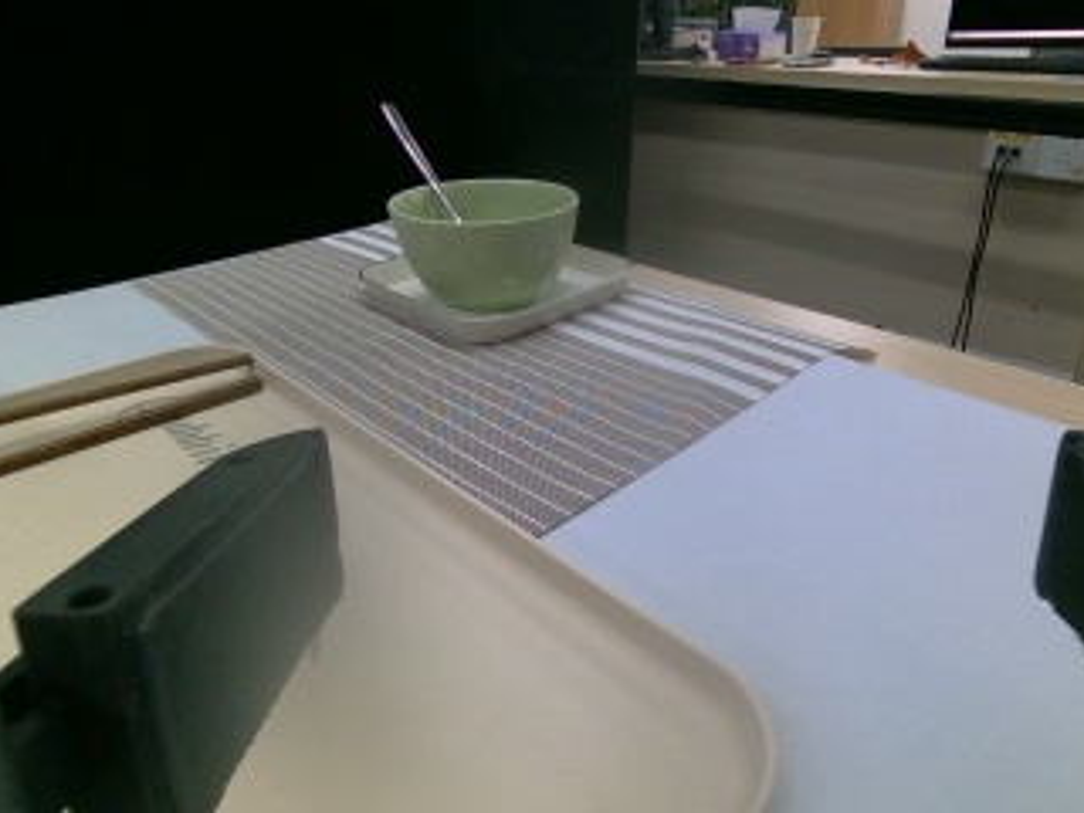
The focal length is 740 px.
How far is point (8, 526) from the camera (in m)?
0.277
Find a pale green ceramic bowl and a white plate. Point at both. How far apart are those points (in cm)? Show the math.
Pale green ceramic bowl: pixel (486, 262), depth ≈ 43.3 cm
White plate: pixel (591, 282), depth ≈ 51.6 cm
Offset across the image ≈ 5.8 cm
Depth offset = 51.6 - 43.3 = 8.3 cm
Distance = √(offset across the image² + depth offset²) = √(5.8² + 8.3²) = 10.1 cm
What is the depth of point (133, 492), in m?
0.295
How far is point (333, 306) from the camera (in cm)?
49.2
